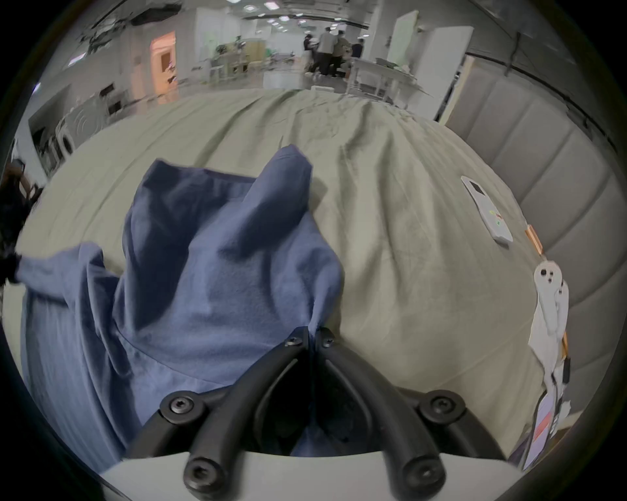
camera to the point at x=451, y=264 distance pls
I'd say 14.8 centimetres.
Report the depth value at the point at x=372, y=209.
I'd estimate 16.8 centimetres.
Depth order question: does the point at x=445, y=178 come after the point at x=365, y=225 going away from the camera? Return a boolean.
True
